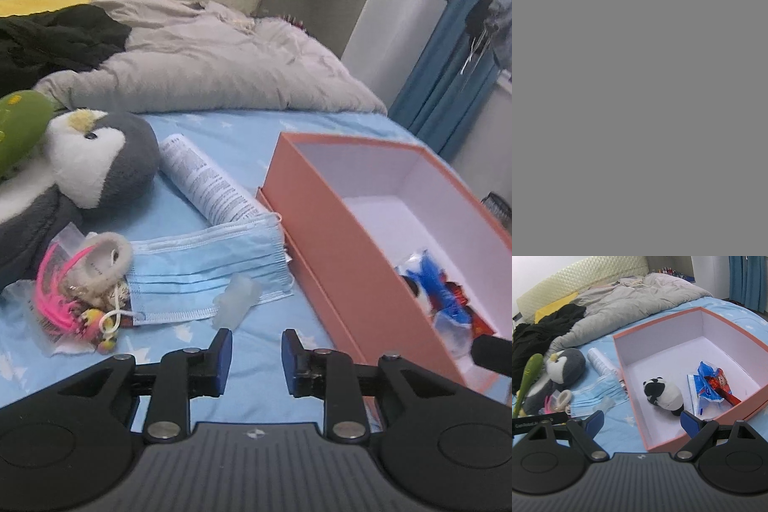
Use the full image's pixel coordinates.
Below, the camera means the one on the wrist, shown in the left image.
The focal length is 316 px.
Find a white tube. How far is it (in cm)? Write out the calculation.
Pixel: (203, 180)
Opposite edges: (191, 203), (223, 168)
Size in pixels = √((223 − 191)² + (203 − 168)²) = 47 px
Actual size ≈ 5.7 cm
Distance from the camera = focal length × actual size ÷ size in pixels = 316 × 5.7 ÷ 47 = 38.3 cm
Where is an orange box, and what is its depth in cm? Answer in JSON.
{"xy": [325, 235], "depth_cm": 30.7}
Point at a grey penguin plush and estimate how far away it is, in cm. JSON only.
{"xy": [61, 189], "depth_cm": 26.6}
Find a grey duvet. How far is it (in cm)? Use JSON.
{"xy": [208, 64], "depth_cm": 49.9}
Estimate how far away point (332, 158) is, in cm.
41.2
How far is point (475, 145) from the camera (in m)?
1.759
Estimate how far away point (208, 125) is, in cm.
51.8
